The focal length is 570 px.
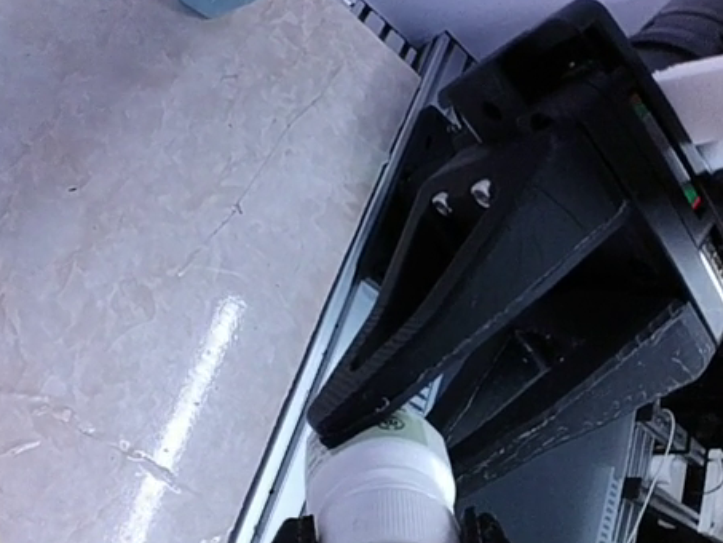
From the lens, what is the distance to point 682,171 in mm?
107

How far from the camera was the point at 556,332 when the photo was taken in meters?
0.132

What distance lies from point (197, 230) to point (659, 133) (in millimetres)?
321

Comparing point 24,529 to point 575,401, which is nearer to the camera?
point 575,401

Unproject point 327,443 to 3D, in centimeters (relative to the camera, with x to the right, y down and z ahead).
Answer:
(-0.7, 3.4, 11.0)

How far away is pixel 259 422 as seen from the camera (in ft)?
1.237

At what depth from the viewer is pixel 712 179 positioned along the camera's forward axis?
0.107 meters

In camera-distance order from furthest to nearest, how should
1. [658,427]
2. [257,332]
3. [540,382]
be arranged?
[658,427], [257,332], [540,382]

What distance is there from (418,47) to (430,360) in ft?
1.865

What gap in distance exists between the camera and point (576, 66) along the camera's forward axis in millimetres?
112

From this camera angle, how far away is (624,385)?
0.357ft

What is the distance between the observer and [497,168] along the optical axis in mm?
116

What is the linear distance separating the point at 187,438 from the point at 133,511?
2.39 inches

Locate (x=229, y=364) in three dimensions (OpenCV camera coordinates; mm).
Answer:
(-89, 63, 371)

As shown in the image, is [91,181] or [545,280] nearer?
[545,280]

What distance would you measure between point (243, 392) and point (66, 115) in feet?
0.723

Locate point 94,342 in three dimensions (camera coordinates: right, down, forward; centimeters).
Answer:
(-16.3, 4.4, 31.8)

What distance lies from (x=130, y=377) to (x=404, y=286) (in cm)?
25.4

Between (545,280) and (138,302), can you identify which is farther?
(138,302)

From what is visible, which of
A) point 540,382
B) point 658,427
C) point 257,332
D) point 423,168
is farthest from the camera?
point 658,427

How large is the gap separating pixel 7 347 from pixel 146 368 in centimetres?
9.0

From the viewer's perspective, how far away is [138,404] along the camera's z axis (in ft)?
1.075

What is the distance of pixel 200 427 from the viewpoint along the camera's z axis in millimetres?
350
